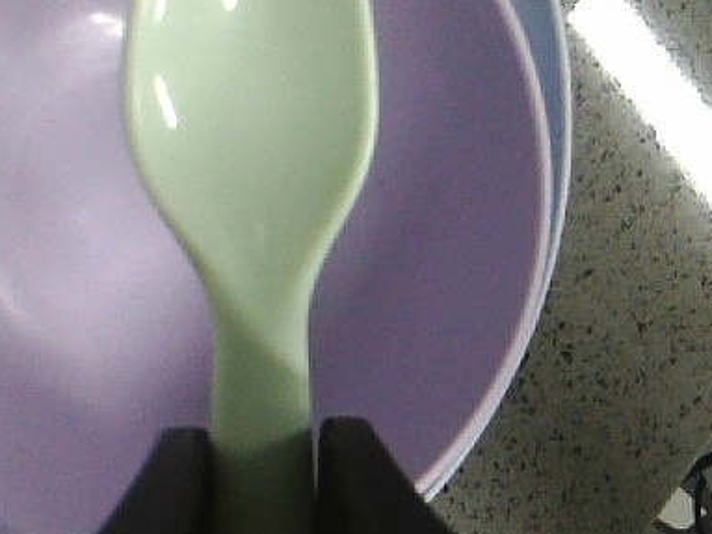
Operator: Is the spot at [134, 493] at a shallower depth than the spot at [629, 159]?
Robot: Yes
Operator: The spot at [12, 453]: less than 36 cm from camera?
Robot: Yes
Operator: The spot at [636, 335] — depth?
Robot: Approximately 25.6 cm
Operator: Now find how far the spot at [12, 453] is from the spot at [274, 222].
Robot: Approximately 9.2 cm
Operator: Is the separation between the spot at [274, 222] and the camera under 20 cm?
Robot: Yes
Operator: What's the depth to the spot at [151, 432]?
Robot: Approximately 19.1 cm
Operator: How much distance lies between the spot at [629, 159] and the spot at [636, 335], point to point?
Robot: Approximately 4.7 cm
